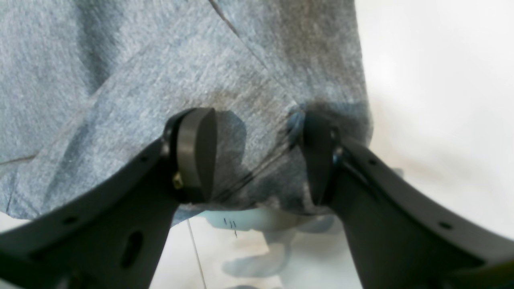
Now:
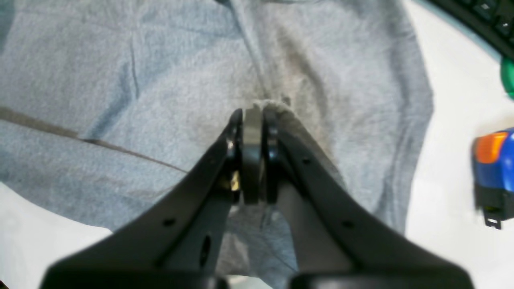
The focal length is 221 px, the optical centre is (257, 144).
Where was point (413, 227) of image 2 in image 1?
out of view
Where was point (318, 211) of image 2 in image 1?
on the gripper
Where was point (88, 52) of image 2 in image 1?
out of view
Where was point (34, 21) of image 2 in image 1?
out of view
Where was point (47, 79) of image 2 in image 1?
out of view
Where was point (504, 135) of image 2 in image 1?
out of view
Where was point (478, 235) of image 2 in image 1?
out of view
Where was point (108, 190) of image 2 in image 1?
out of view
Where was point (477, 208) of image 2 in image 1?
out of view
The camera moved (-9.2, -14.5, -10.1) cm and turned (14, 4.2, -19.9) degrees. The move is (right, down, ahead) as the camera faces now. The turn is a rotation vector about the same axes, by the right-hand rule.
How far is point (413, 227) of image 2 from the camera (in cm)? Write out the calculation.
In image 1: out of view, so can't triangulate
Estimated depth ≈ 22.3 cm
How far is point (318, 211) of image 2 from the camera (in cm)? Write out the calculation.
In image 1: it moves with the camera, so can't triangulate
Estimated depth ≈ 6.1 cm
